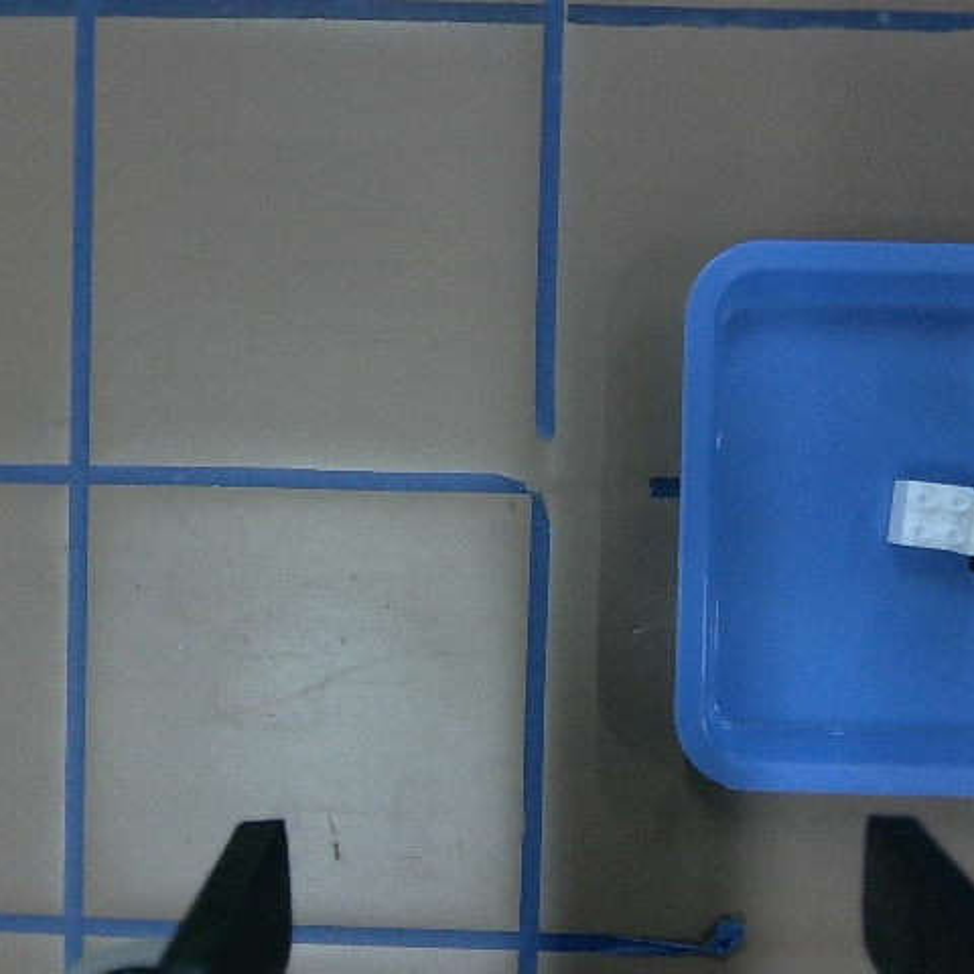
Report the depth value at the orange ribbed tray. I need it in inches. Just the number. Can't see any orange ribbed tray.
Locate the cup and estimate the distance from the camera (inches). Not in frame.
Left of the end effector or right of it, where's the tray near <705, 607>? right
